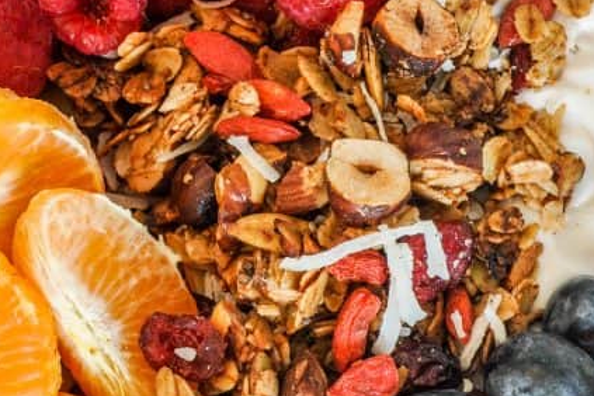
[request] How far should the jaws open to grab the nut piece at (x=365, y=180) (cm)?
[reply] 1.2cm
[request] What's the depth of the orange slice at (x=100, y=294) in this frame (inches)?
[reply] 10.7in
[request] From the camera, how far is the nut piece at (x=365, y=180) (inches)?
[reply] 11.0in
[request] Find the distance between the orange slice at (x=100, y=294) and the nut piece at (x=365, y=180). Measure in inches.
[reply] 1.6in
